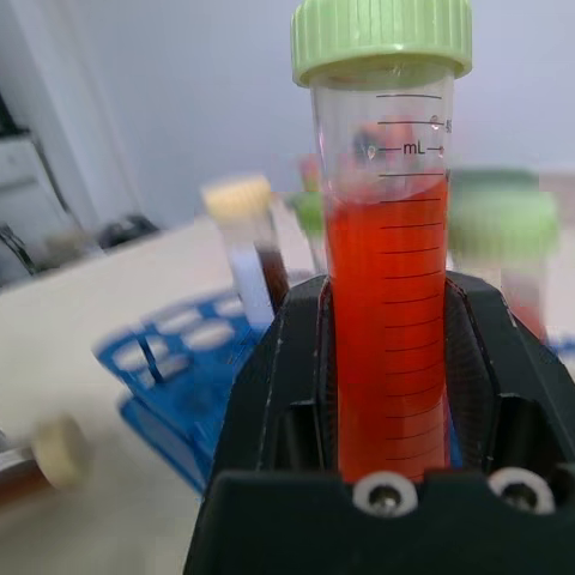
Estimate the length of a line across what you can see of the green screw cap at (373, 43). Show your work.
Physical span: about 2.9 cm
Edge pixels: (291, 43), (471, 43)
Apparent span = 471 - 291 = 180 px
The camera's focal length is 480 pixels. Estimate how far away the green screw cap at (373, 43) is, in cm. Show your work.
Depth = focal length * physical span / apparent span = 480 * 2.9 / 180 = 7.7 cm
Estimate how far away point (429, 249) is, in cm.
8.6
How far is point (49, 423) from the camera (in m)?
0.226
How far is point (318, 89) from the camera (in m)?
0.081
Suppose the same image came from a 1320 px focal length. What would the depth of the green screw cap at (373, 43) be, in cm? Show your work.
Depth = focal length * physical span / apparent span = 1320 * 2.9 / 180 = 21.3 cm
